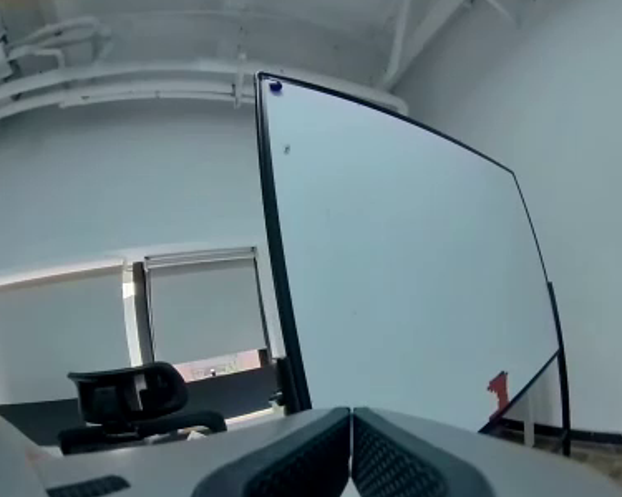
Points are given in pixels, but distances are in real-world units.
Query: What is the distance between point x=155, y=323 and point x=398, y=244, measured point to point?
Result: around 1488 millimetres
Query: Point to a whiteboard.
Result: x=393, y=269
